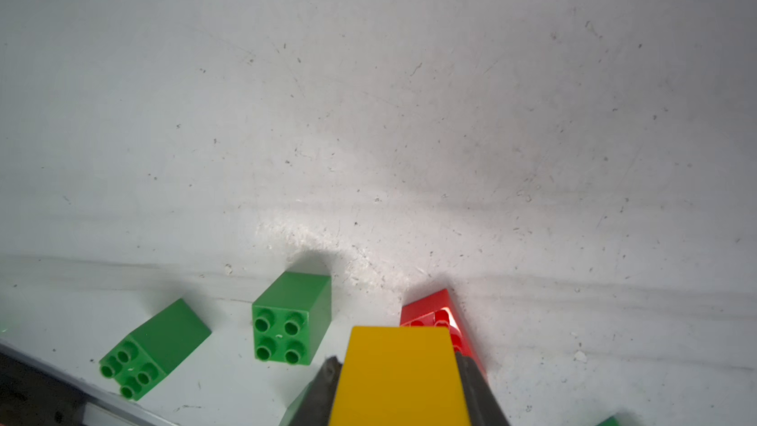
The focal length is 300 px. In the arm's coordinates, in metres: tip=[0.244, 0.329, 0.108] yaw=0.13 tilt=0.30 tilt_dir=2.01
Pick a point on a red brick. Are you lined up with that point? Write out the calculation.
Red brick: pixel (440, 316)
Going straight down, the gripper lands at: (416, 262)
Gap right in the picture ≈ 0.015 m
Gap up in the picture ≈ -0.024 m
Picture right, in the arm's axes = (cos(yaw), sin(yaw)) = (cos(0.13), sin(0.13)) = (0.992, 0.130)
Picture up, in the arm's axes = (-sin(yaw), cos(yaw)) = (-0.130, 0.992)
Move = gap right × picture right + gap up × picture up = 0.015 × (0.992, 0.130) + (-0.024) × (-0.130, 0.992) = (0.018, -0.022) m
Goal = tip + move = (0.244, 0.329) + (0.018, -0.022) = (0.262, 0.307) m
Distance to move = √(0.018² + (-0.022)²) = 0.028 m
Lined up (within 0.02 m)? 0.028 ≥ 0.02, so no
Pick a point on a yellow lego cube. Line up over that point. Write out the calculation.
Yellow lego cube: pixel (401, 395)
Going straight down, the gripper lands at: (416, 262)
Gap right in the picture ≈ 0.002 m
Gap up in the picture ≈ 0.012 m (measured parallel to the ground, though from here the point appears below the landing spot)
Picture right, in the arm's axes = (cos(yaw), sin(yaw)) = (cos(0.13), sin(0.13)) = (0.992, 0.130)
Picture up, in the arm's axes = (-sin(yaw), cos(yaw)) = (-0.130, 0.992)
Move = gap right × picture right + gap up × picture up = 0.002 × (0.992, 0.130) + 0.012 × (-0.130, 0.992) = (0.000, 0.012) m
Goal = tip + move = (0.244, 0.329) + (0.000, 0.012) = (0.244, 0.341) m
Distance to move = √(0.000² + 0.012²) = 0.012 m
Already lined up (within 0.02 m)? 0.012 < 0.02, so yes
